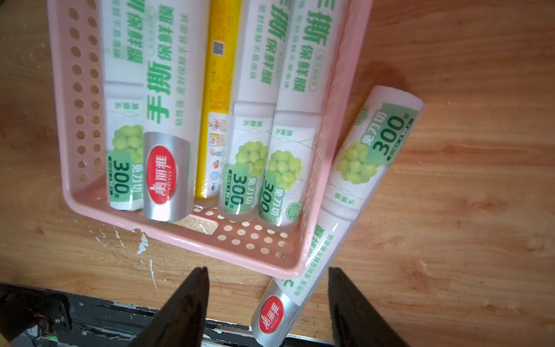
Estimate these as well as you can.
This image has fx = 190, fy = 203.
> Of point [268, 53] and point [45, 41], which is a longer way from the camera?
point [45, 41]
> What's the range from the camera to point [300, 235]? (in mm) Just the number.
194
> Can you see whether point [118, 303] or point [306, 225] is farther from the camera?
point [118, 303]
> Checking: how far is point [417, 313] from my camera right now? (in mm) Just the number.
246
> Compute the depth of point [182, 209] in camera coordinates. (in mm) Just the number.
192
